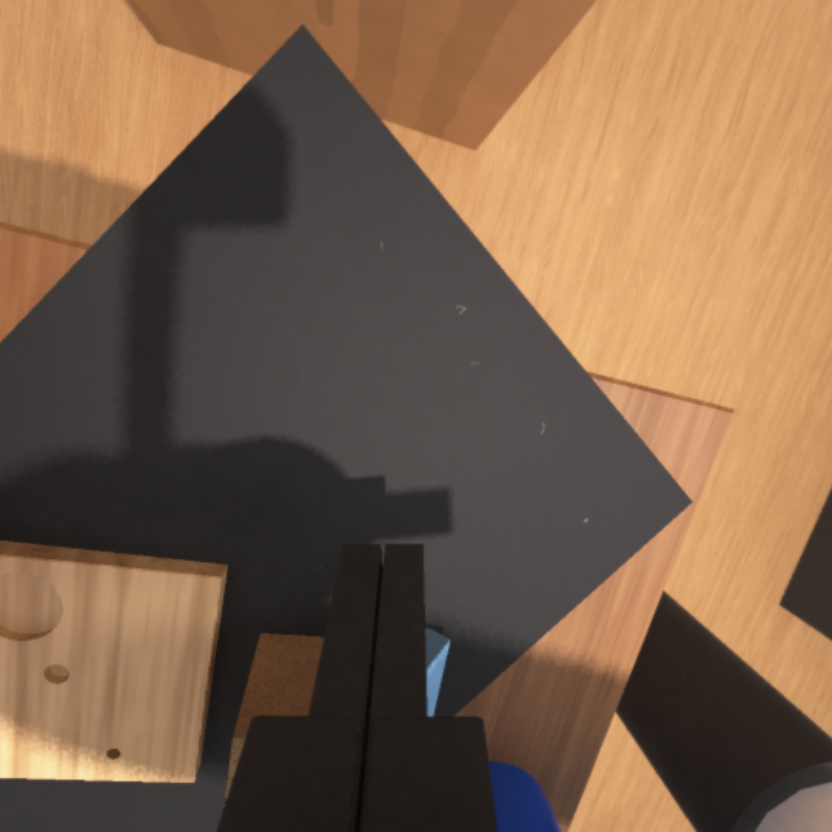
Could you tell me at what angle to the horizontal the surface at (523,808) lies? Approx. 86°
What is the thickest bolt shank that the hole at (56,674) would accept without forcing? Approx. 0.008 m
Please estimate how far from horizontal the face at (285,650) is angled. Approx. 90°
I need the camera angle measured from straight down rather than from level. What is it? Approx. 16°
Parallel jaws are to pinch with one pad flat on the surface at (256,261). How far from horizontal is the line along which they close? Approx. 90°
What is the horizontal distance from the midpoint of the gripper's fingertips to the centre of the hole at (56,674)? Approx. 0.127 m
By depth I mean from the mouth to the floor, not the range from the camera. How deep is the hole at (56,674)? Approx. 0.003 m
